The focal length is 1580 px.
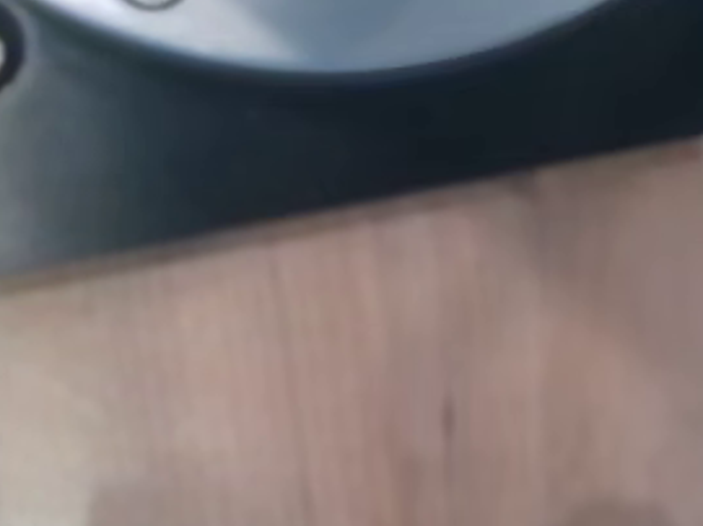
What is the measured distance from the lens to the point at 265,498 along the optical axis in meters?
0.181

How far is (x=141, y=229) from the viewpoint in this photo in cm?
17.9

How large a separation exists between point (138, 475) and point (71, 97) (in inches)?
1.73

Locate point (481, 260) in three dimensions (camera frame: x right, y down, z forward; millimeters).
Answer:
(15, 0, 182)

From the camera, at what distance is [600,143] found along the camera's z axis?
168mm

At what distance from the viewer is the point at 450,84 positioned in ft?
0.531

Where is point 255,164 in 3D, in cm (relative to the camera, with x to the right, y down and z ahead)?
(-1.0, -1.0, 16.5)

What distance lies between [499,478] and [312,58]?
0.053 meters

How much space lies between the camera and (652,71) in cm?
16.2

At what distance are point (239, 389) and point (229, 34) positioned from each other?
0.140 feet

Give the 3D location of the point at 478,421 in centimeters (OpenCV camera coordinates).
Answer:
(1.4, 1.8, 18.1)

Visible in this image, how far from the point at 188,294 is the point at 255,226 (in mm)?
11

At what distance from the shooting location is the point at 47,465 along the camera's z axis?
182 mm

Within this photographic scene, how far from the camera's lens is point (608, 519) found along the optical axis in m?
0.180

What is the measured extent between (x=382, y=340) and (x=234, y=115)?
0.033 meters

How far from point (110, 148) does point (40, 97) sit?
0.034 feet

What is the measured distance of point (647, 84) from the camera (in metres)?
0.163

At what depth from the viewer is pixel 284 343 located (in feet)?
0.597
